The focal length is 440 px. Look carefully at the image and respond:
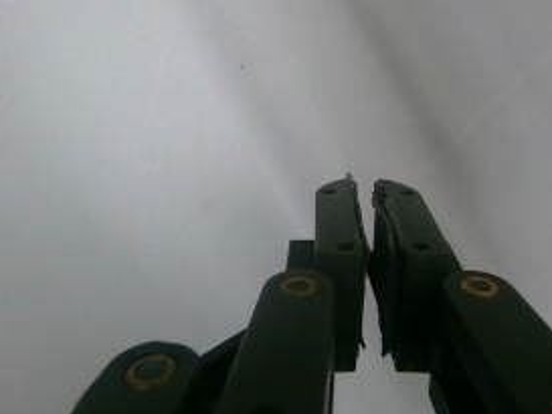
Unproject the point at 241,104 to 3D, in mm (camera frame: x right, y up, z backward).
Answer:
(-11, 34, -148)

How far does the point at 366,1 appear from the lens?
5.83 inches

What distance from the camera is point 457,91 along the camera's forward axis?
0.15 metres

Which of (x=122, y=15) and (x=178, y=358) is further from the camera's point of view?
(x=122, y=15)

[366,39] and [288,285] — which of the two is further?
[366,39]

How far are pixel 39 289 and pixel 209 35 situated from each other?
0.325ft

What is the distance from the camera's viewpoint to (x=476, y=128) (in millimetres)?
147

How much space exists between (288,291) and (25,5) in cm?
13.6

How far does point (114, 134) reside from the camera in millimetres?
149

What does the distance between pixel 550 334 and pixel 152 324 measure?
122 millimetres

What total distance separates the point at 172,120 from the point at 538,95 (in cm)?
12.8

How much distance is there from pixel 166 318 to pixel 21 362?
4.7 cm

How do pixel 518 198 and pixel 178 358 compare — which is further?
pixel 518 198

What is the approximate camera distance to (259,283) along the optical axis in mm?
149

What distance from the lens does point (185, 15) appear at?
0.15 m

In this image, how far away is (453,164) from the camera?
148 mm

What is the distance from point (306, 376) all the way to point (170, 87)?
0.387ft

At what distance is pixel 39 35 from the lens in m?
0.15

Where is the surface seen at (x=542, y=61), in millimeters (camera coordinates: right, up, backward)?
(96, 52, -147)

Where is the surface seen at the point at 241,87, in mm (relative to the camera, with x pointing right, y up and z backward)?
(-11, 40, -148)

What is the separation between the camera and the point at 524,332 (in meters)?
0.06
